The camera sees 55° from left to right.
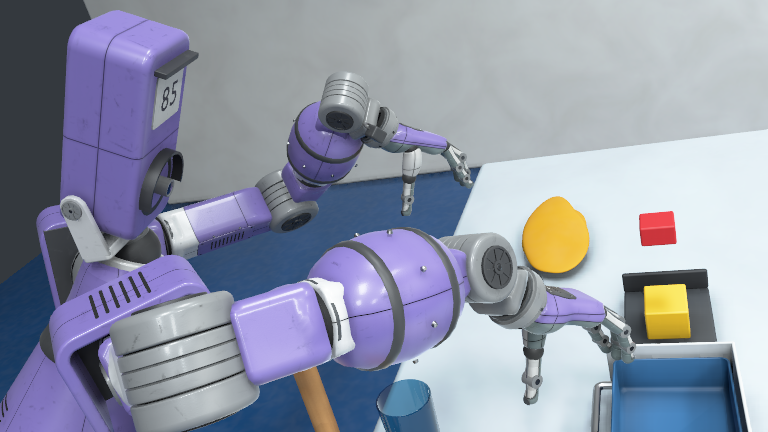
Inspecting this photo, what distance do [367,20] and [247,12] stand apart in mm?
632

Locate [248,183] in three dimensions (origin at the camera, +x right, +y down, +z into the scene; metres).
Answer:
(-0.774, -0.186, 4.185)

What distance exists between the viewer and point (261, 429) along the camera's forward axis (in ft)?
7.599

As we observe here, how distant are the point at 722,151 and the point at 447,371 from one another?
816 mm

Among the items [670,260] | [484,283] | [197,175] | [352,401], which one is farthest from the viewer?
[197,175]

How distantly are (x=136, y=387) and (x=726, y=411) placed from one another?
2.264 feet

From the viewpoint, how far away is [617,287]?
1.177 metres

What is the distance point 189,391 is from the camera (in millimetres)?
512

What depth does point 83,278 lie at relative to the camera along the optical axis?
0.947m

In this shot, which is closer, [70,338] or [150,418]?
[150,418]

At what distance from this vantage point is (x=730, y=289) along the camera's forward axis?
1.099 m

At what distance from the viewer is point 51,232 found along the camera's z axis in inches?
41.88

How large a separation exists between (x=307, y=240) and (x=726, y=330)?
8.556 feet

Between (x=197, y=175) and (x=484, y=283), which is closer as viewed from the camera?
(x=484, y=283)

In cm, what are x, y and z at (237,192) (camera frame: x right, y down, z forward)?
(-25.1, -4.0, 125.4)

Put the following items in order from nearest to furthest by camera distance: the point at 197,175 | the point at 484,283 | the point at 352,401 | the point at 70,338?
the point at 484,283, the point at 70,338, the point at 352,401, the point at 197,175

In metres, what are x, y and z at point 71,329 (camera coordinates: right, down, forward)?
(-0.326, 0.118, 0.764)

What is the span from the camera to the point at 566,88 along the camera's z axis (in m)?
3.411

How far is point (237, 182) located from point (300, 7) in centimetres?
111.8

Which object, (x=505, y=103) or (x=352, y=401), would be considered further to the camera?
(x=505, y=103)

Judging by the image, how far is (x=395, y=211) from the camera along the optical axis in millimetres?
3530

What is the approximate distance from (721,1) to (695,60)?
0.859ft

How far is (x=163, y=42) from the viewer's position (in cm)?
83.0
